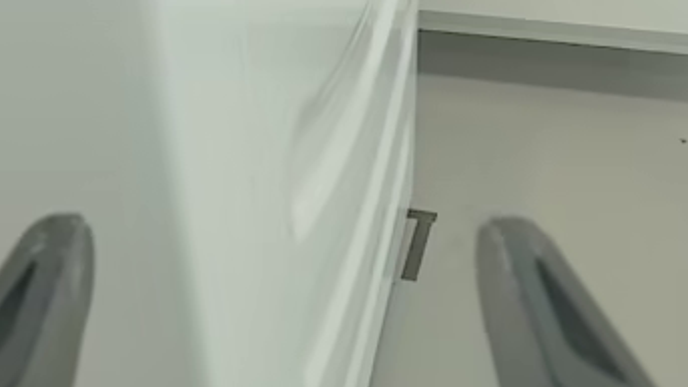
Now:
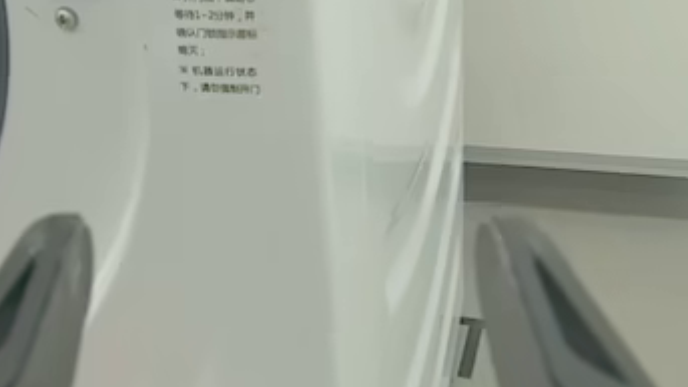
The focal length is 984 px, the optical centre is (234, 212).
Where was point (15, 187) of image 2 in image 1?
out of view
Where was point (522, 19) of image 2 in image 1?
out of view
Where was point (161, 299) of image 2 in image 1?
out of view
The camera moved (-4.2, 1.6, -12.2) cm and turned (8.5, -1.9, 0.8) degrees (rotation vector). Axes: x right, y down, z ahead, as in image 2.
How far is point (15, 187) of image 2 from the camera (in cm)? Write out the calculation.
Same point in image 1: out of view, so can't triangulate
Depth by eye ≈ 41.7 cm
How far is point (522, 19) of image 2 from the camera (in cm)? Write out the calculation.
Same point in image 1: out of view, so can't triangulate
Depth by eye ≈ 92.1 cm
